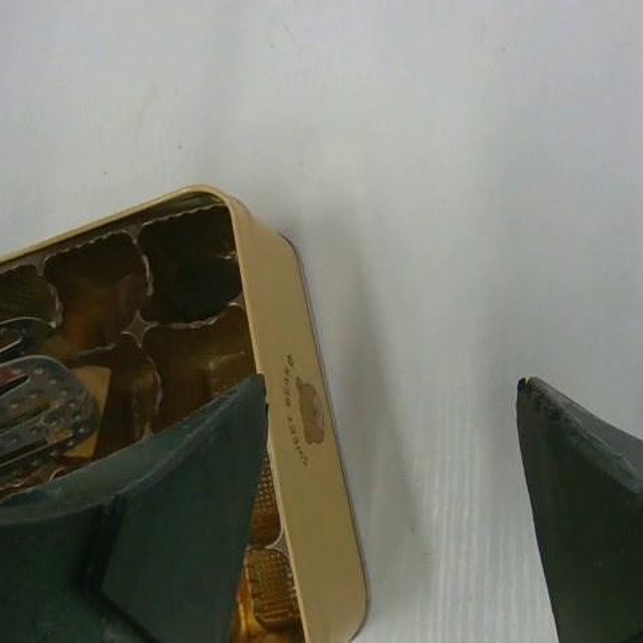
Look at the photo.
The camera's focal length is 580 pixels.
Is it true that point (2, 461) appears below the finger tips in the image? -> Yes
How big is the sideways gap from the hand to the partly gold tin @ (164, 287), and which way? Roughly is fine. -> Left 4 inches
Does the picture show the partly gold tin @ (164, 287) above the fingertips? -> Yes
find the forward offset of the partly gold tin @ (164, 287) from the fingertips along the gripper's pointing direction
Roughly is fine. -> 3 inches
